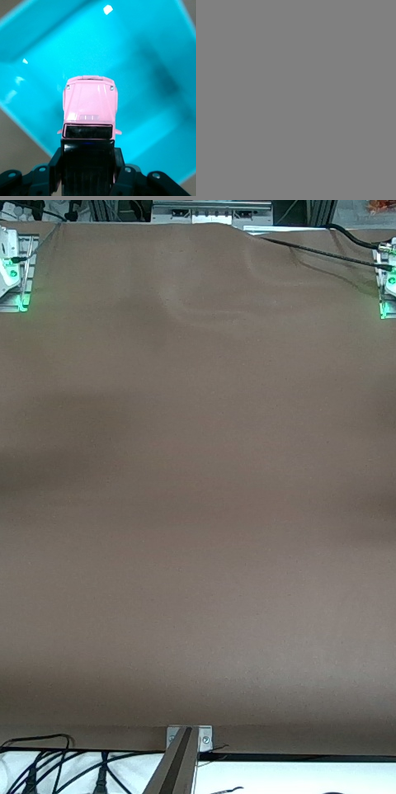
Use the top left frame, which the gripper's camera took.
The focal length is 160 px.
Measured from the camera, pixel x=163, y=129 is 0.331 meters away.
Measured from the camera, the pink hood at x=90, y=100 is 0.142 meters away.
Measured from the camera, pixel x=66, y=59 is 0.279 meters away.
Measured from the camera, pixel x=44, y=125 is 0.244 meters away.
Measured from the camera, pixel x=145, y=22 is 0.263 meters away.
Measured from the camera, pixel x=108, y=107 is 0.142 meters away.
